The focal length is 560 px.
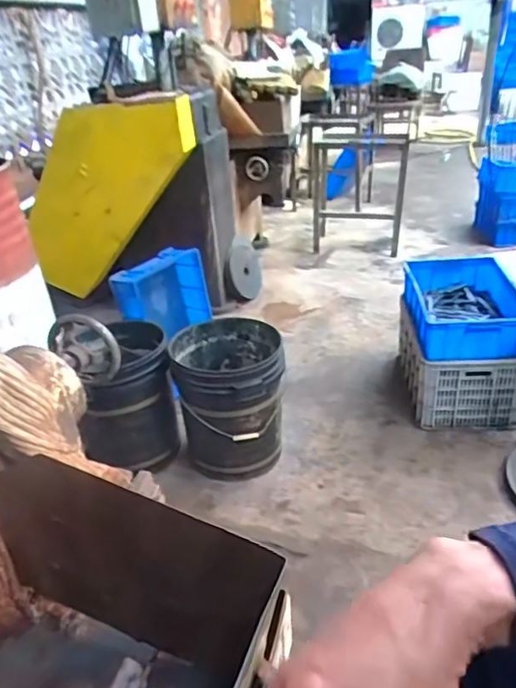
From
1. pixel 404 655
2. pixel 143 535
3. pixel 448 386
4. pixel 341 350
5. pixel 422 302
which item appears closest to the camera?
pixel 404 655

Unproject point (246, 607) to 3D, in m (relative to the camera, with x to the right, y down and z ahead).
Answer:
(-0.010, 0.231, 0.484)

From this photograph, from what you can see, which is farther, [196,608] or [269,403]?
[269,403]

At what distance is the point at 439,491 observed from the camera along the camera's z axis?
5.784 feet

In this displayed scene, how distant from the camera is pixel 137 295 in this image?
2174mm

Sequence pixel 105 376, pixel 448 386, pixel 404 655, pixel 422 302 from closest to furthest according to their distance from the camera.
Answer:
pixel 404 655
pixel 105 376
pixel 448 386
pixel 422 302

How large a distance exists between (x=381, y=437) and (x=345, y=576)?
0.64m

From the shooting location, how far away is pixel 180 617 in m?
0.52

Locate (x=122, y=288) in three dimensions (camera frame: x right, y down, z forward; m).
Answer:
(-0.515, -0.210, 2.130)

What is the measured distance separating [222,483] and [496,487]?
0.88 meters

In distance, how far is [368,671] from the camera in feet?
0.81

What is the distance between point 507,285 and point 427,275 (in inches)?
12.42

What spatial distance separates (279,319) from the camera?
9.799 ft

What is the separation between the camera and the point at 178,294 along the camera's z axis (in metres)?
2.48

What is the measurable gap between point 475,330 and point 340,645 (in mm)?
1720

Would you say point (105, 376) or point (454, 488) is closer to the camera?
point (105, 376)

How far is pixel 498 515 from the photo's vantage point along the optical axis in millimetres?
1650

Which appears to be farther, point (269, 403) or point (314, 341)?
point (314, 341)

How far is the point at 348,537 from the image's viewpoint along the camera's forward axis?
5.116 feet

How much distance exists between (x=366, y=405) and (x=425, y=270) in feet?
1.94

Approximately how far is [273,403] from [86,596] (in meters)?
1.26

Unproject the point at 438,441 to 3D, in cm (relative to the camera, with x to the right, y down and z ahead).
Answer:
(65.1, 35.2, 200.1)

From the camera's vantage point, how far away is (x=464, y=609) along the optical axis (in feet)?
0.85
